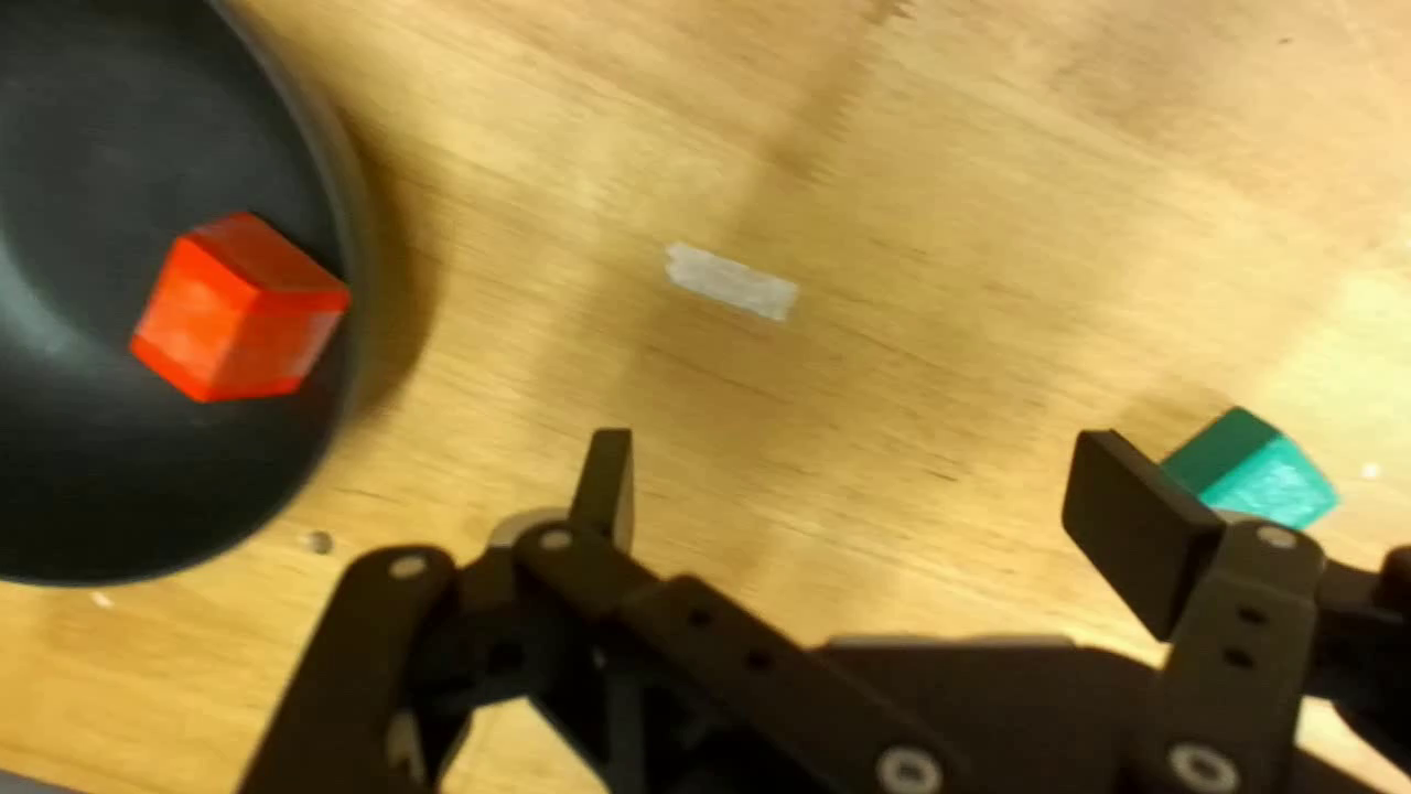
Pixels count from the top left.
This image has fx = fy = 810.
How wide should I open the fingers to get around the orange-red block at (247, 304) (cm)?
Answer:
Roughly 4.8 cm.
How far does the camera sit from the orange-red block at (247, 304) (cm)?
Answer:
About 21.0 cm from the camera.
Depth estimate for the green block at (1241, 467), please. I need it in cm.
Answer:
Around 25.1 cm.
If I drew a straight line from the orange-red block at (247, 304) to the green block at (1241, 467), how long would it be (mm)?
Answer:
Roughly 291 mm.
